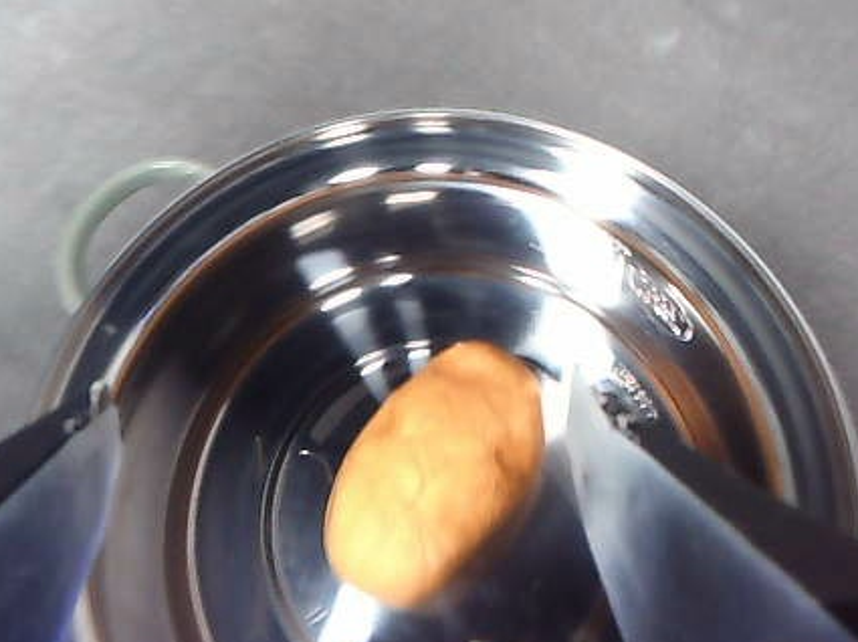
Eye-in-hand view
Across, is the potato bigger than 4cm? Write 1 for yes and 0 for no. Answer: 1
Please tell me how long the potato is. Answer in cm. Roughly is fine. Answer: It measures roughly 9cm.
